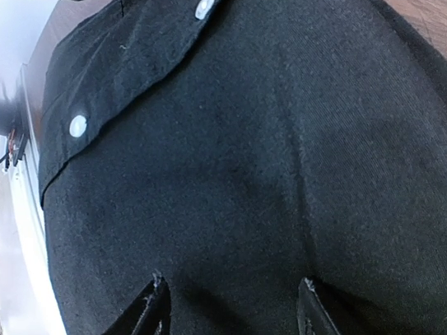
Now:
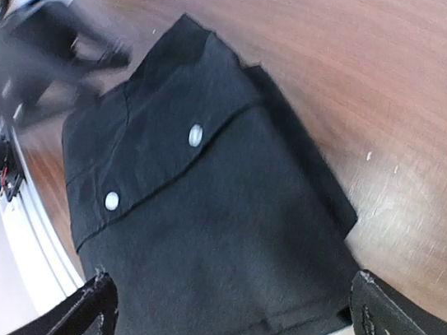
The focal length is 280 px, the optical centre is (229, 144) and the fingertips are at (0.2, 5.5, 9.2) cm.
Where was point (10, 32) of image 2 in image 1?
out of view
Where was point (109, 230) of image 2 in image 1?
[69, 171]
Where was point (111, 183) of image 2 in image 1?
[81, 102]
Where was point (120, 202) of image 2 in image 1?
[88, 126]
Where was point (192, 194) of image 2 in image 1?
[194, 95]
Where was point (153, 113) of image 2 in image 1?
[151, 6]
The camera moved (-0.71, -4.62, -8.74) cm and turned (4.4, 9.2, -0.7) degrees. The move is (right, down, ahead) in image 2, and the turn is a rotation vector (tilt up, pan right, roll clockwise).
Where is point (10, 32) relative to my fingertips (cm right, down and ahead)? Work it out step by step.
Same point in image 1: out of view, so can't triangulate
Estimated depth ≈ 13.2 cm
Right of the camera ≈ -14.2 cm
Down from the camera ≈ -7.2 cm
From the fingertips = (right, down, depth) - fingertips = (-14.2, -7.2, 13.2) - (0.2, 5.5, 9.2) = (-14.4, -12.7, 4.0) cm
Is that point where the fingertips would close? no
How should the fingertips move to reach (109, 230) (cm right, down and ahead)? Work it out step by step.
Same point in image 1: (69, 171)
Lens distortion: noticeable, but triangulation still works here
With the camera's turn undone = (69, 171) rotated by (-4.4, -9.2, 0.7) degrees = (0, 195)
Parallax in x = 0 - 109 = -109 px
Pixels from centre = 0 - 229 = -229 px
Depth = (focal length × move right - pixels from centre × move ahead) / parallax = (280 × (-0.71) - (-229) × (-8.74)) / (-109) = (-198.8 - 2001.46) / (-109) = -2200.26 / (-109) = 20.2 cm
Right of the camera ≈ -9.6 cm
Down from the camera ≈ 6.9 cm
From the fingertips = (right, down, depth) - fingertips = (-9.6, 6.9, 20.2) - (0.2, 5.5, 9.2) = (-9.8, 1.4, 11.0) cm
Is that point where the fingertips would close? no
